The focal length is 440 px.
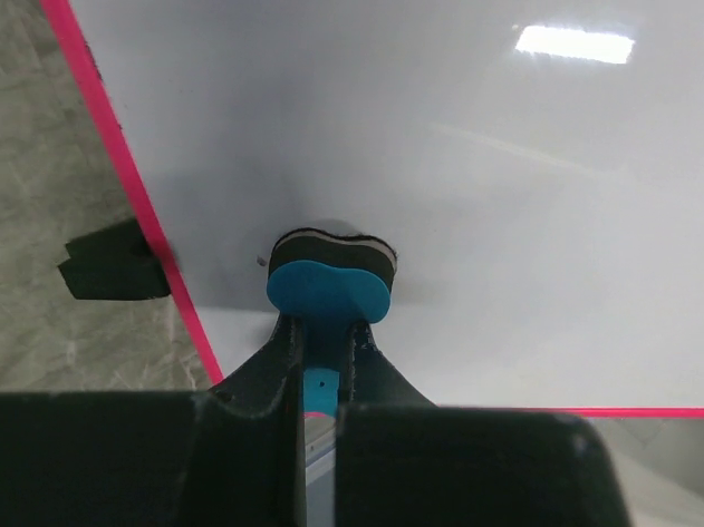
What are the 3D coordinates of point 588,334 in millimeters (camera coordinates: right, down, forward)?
(86, 26, 157)

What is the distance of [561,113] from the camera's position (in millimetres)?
110

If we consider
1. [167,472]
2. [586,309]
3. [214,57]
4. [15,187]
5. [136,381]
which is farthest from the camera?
[136,381]

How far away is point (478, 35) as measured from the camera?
0.328ft

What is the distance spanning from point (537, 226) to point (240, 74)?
0.093m

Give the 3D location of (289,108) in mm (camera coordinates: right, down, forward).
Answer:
(-16, -40, 112)

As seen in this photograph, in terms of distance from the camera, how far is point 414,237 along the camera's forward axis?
13.4cm

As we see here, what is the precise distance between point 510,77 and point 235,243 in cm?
9.0

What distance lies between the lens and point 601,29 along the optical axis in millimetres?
98

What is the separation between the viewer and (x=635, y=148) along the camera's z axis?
11.5cm

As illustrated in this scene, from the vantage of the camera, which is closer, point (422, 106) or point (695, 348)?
point (422, 106)

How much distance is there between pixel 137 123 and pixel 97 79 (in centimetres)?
1.3

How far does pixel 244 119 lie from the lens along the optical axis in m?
0.113

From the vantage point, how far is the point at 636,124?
0.111 metres

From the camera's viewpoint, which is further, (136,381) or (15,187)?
(136,381)

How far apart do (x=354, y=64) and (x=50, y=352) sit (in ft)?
0.472

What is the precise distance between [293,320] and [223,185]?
0.043 m

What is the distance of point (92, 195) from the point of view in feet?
0.450

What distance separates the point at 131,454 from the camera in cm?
3.3

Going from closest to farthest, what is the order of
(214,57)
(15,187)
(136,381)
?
(214,57)
(15,187)
(136,381)

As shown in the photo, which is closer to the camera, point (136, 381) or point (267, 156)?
point (267, 156)

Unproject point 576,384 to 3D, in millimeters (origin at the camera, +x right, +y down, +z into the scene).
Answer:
(90, 49, 174)

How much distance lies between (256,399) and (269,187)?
0.226 ft
